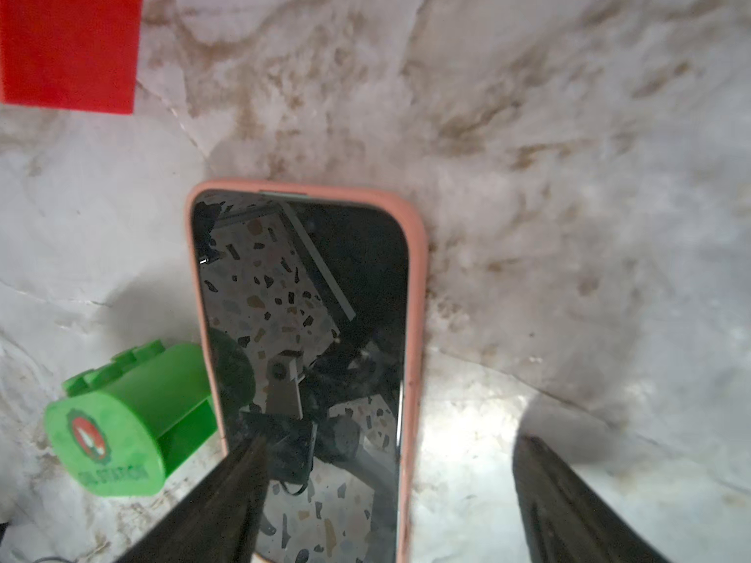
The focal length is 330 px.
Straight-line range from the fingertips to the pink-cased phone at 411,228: 2.4 inches.
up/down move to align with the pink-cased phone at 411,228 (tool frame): Up by 2.4 inches.
